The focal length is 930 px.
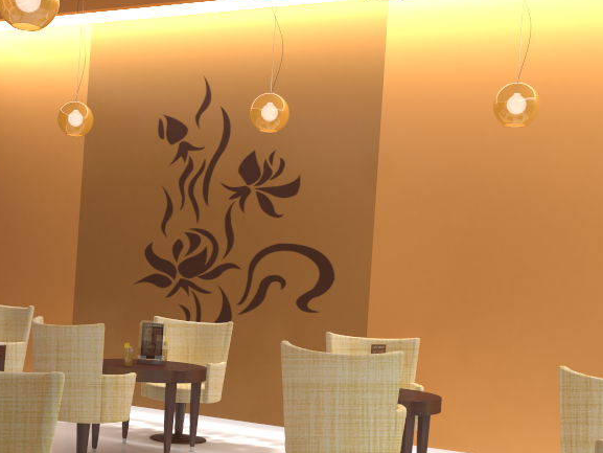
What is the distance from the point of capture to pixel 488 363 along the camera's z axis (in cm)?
754

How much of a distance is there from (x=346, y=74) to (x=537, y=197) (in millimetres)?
1965

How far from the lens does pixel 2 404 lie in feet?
9.51

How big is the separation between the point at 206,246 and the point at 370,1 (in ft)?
8.57

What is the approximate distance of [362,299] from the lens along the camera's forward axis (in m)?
8.00

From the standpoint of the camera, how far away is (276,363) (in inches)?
325

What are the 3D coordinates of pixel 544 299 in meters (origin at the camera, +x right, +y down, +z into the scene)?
(1.90, 0.58, 7.42)

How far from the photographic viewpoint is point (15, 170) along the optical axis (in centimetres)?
960

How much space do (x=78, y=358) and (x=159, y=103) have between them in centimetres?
365

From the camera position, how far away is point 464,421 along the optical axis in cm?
757

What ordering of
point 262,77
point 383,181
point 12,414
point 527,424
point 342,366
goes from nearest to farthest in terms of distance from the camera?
1. point 12,414
2. point 342,366
3. point 527,424
4. point 383,181
5. point 262,77

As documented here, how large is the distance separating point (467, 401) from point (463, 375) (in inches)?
8.4

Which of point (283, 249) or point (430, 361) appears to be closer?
point (430, 361)

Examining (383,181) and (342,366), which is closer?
(342,366)

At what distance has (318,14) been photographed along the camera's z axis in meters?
8.40

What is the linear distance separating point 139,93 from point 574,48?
4.00 meters

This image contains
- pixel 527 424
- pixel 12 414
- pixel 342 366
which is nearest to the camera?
pixel 12 414

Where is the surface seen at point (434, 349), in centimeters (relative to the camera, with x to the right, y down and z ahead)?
(109, 102, 772)

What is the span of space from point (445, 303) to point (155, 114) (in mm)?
3359

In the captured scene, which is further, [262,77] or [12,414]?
[262,77]

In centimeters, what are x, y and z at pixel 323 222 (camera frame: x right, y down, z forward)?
(19, -3, 820)

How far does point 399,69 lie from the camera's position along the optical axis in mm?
8054

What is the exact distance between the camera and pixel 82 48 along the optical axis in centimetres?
938
